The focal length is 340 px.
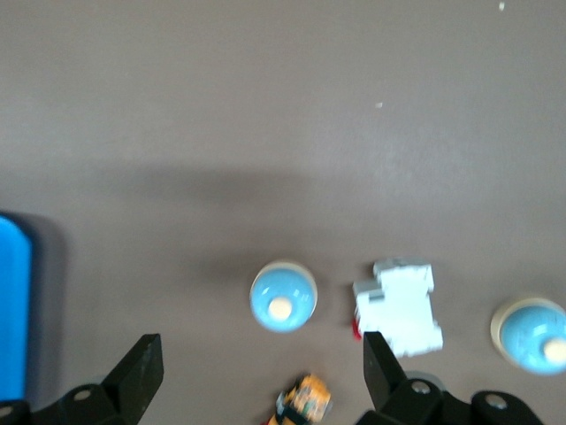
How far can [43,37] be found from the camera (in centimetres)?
33.0

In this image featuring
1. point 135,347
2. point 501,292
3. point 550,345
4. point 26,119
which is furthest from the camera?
point 26,119

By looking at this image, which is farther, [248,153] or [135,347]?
[248,153]

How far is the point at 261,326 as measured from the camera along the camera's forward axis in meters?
0.34

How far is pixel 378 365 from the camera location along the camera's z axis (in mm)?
122

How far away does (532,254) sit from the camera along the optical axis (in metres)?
0.31

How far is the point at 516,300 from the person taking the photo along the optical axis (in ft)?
1.04

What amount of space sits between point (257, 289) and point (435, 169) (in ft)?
0.64

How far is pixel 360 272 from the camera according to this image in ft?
1.08

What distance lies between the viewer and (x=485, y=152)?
305 mm

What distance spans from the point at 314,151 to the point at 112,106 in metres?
0.20

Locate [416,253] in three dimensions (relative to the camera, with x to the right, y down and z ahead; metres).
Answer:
(0.124, 0.037, 0.321)

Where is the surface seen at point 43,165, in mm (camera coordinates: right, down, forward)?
(-246, -50, 346)

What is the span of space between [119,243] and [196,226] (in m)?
0.08

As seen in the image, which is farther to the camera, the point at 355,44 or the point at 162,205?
the point at 162,205

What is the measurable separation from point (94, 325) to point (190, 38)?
0.31m

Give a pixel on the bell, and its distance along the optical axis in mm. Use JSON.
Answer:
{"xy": [283, 297], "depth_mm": 299}

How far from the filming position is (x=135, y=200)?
341mm
